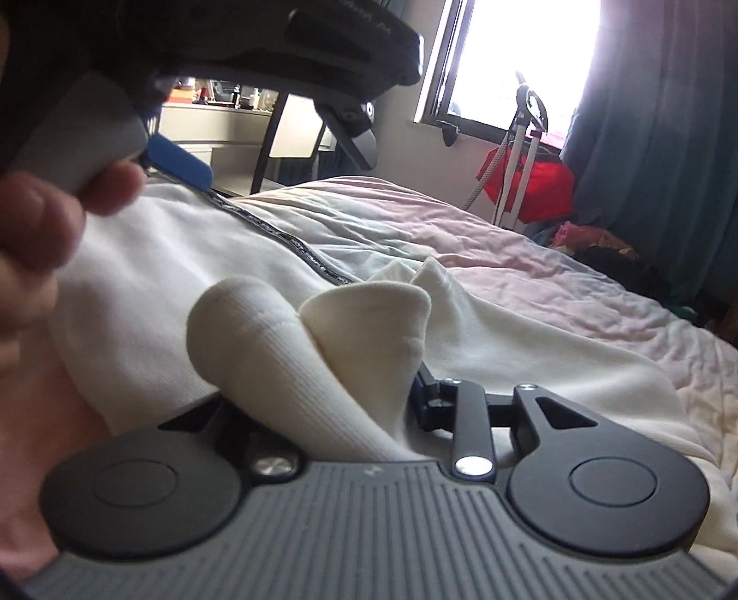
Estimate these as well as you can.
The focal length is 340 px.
Prompt: Length of the straight line joining the spot at pixel (167, 449) and the spot at pixel (346, 447)? In centimetres, please. No need to be exact. Answer in a sentence.
Response: Measured in 3D, the distance from the spot at pixel (167, 449) to the spot at pixel (346, 447) is 4 cm.

Prompt: How big is the depth gap between the spot at pixel (450, 129) and the spot at pixel (346, 447)? In centimetres, please. No need to be exact. Answer in a sentence.
Response: Depth-wise, the spot at pixel (450, 129) exceeds the spot at pixel (346, 447) by 160 cm.

Prompt: Distance from camera to the spot at pixel (221, 419): does it exceed 10 cm?
Response: No.

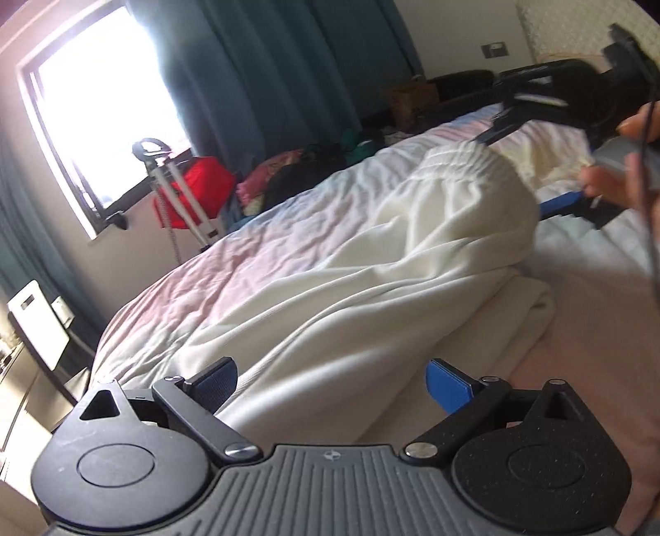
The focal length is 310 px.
Prompt: Length of the straight line joining the spot at pixel (390, 319) and the spot at pixel (354, 69)? In centimetres, please. No need to be exact. Answer in a sentence.
Response: Measured in 3D, the distance from the spot at pixel (390, 319) to the spot at pixel (354, 69) is 198 cm.

Prompt: Distance from camera to the spot at pixel (210, 429): does it exceed 11 cm?
Response: No.

